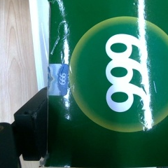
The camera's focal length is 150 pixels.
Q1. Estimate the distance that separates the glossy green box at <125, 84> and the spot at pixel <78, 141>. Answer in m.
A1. Best guess: 0.036 meters.

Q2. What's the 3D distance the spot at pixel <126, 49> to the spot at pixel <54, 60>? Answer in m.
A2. Just about 0.036 meters.

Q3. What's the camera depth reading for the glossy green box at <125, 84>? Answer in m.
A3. The depth is 0.073 meters.

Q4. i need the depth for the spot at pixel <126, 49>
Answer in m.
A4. 0.074 meters, roughly.

